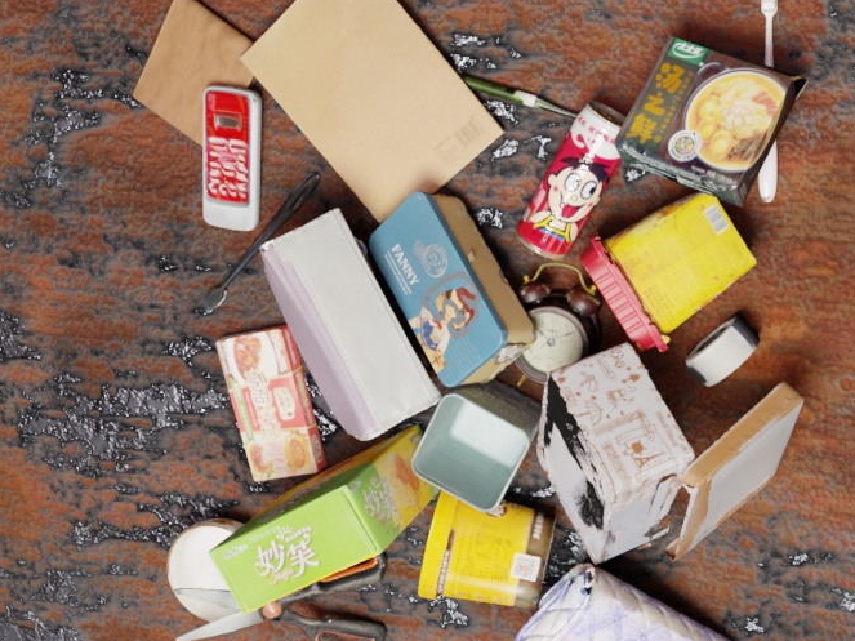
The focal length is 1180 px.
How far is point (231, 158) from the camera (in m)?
1.125
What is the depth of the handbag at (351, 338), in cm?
110.5
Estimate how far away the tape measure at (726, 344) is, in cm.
105.7
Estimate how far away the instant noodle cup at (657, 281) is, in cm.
103.0
